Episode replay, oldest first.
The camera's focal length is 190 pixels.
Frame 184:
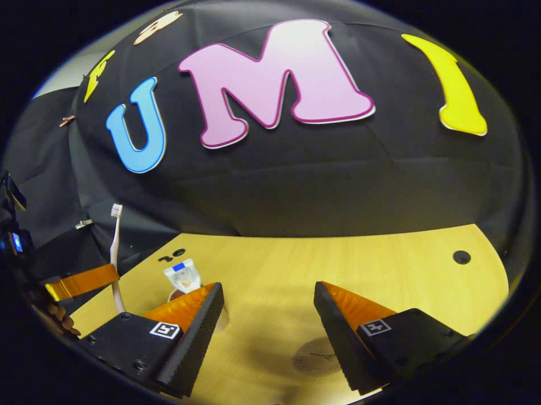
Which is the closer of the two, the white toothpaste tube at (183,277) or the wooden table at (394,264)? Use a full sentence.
Measured from the camera, the closer of the white toothpaste tube at (183,277) and the wooden table at (394,264) is the white toothpaste tube.
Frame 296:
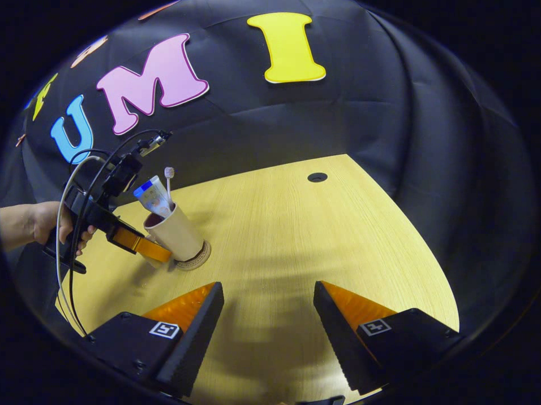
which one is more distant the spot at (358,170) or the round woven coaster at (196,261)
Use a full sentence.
Looking at the spot at (358,170) and the round woven coaster at (196,261), the one further back is the spot at (358,170).
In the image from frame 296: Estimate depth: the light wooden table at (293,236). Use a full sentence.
The estimated depth of the light wooden table at (293,236) from the camera is 33.9 centimetres.
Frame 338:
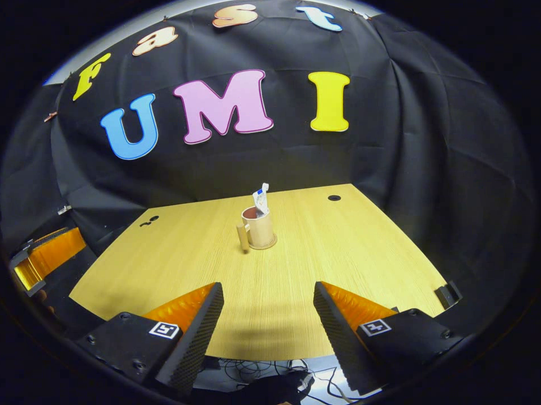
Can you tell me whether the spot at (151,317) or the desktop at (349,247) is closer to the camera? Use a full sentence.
Of the two, the spot at (151,317) and the desktop at (349,247), the one nearest the camera is the spot at (151,317).
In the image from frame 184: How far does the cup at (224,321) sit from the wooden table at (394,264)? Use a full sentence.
A straight line from the wooden table at (394,264) to the cup at (224,321) would be 38.1 centimetres long.
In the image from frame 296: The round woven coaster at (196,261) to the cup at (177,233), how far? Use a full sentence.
The distance separating the round woven coaster at (196,261) and the cup at (177,233) is roughly 8.2 centimetres.
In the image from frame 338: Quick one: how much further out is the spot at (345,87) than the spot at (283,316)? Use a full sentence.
The offset in depth of the spot at (345,87) relative to the spot at (283,316) is 26.4 centimetres.
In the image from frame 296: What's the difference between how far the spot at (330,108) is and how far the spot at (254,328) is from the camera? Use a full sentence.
The spot at (330,108) sits deeper in the scene than the spot at (254,328), by 25.2 centimetres.
